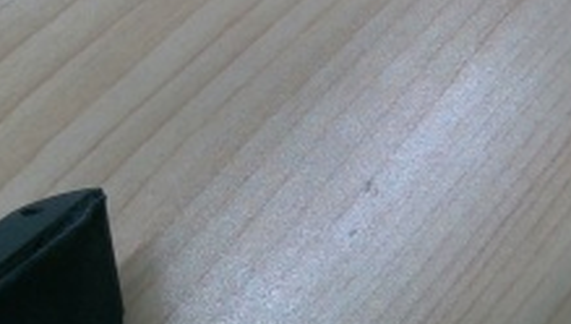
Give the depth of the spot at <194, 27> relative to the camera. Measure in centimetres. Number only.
12.6

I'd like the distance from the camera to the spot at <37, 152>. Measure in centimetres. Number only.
11.5

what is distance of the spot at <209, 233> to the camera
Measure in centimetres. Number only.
10.4

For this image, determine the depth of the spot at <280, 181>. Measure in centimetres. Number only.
10.7

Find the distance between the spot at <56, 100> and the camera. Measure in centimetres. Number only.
12.1

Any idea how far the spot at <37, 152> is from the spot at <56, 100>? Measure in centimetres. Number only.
1.2

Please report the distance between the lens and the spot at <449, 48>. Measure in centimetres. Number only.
11.8

